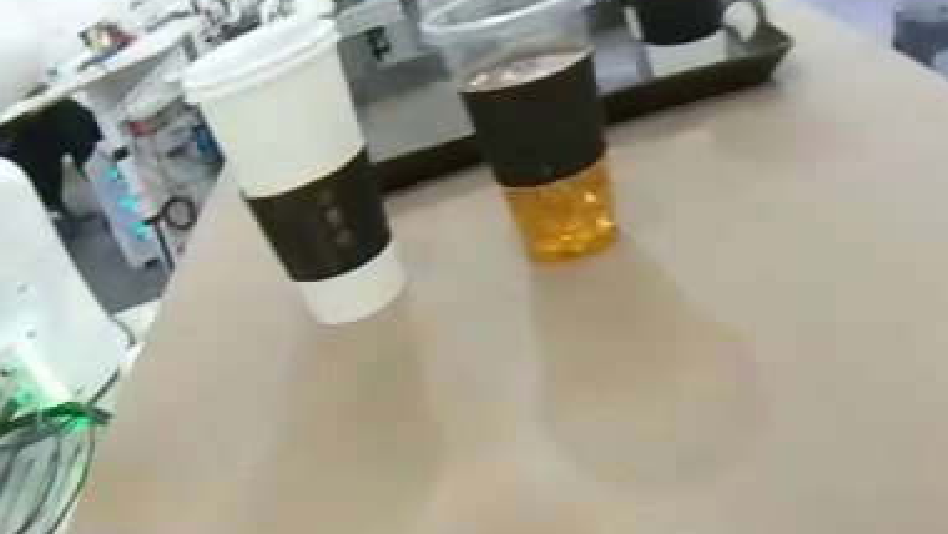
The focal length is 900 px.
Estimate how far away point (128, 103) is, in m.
2.419
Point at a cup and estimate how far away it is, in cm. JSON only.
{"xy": [270, 96], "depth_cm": 42.8}
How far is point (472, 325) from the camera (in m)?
0.476
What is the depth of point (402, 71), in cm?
87.3
